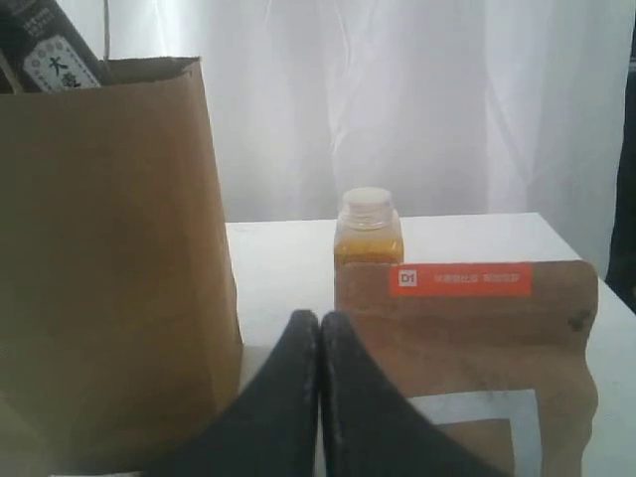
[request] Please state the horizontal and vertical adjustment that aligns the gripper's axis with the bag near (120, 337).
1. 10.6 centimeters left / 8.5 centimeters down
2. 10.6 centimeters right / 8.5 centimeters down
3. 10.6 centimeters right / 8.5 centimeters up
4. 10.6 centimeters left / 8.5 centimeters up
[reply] 1
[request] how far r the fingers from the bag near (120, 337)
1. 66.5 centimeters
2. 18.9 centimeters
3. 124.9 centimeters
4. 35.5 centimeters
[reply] 2
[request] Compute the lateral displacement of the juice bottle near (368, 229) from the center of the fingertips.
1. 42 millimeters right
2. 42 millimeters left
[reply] 1
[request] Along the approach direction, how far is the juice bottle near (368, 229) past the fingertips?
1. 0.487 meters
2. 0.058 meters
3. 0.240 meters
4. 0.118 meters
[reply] 3
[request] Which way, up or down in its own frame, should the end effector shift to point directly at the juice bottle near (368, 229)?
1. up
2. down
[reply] 2
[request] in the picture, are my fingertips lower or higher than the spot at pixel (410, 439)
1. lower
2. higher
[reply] 2
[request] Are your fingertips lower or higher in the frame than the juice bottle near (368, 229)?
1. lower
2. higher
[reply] 1
